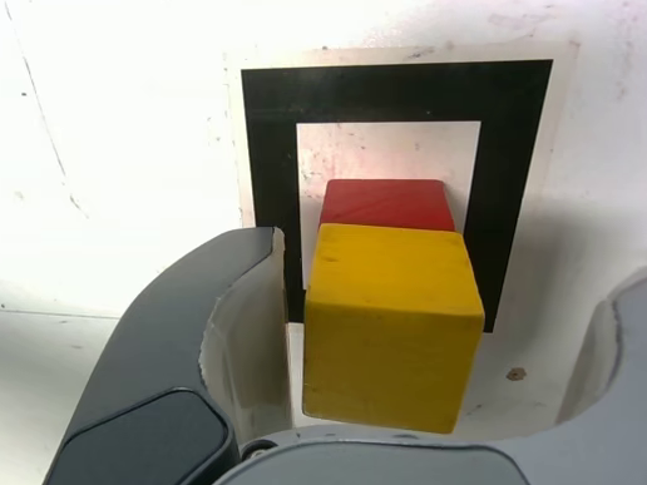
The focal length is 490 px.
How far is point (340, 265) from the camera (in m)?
0.126
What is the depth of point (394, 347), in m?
0.116
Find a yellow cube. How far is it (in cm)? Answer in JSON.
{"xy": [394, 303], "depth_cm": 11.2}
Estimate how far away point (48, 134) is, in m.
0.189
